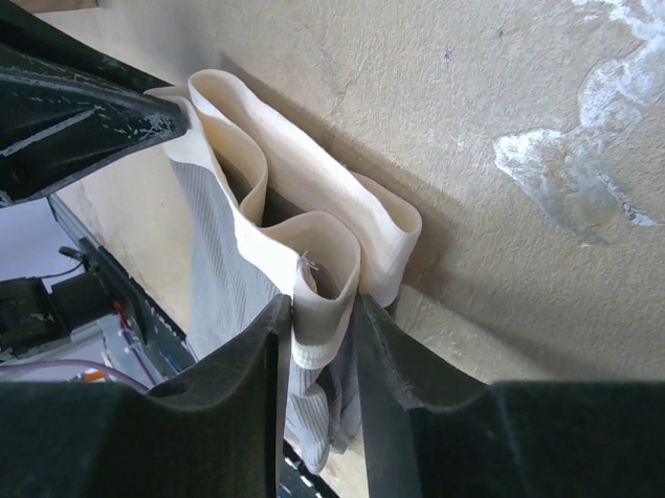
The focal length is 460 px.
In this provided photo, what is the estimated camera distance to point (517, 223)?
0.381 ft

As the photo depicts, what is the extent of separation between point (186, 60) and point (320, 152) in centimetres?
10.5

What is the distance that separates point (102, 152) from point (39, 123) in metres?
0.025

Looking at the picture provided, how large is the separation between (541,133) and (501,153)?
0.011 metres

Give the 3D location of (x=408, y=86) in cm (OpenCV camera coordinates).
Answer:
(2.1, -4.5, 12.5)

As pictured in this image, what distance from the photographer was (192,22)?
0.198 m

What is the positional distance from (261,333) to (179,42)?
0.556ft

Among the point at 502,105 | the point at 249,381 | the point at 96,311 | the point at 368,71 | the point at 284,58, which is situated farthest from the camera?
the point at 96,311

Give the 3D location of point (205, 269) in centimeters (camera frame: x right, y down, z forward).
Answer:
(-7.7, 1.2, 27.7)

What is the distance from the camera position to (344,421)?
21.8cm

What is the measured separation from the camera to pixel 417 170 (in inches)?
5.30

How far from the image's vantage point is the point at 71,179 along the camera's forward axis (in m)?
0.196

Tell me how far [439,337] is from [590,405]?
0.409 feet

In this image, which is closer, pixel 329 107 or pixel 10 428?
pixel 10 428

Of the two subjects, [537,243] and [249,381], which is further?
[537,243]

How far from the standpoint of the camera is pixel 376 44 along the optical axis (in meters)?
0.128

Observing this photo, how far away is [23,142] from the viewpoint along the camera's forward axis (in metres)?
0.180

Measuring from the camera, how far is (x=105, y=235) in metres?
0.538

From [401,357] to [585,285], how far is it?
5.2cm

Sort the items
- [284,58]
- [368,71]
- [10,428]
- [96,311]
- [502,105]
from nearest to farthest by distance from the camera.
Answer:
1. [10,428]
2. [502,105]
3. [368,71]
4. [284,58]
5. [96,311]

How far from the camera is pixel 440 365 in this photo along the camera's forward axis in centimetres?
8.7

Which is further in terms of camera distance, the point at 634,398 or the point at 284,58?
the point at 284,58

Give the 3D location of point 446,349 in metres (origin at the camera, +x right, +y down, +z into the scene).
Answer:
(0.039, 0.035, 0.155)
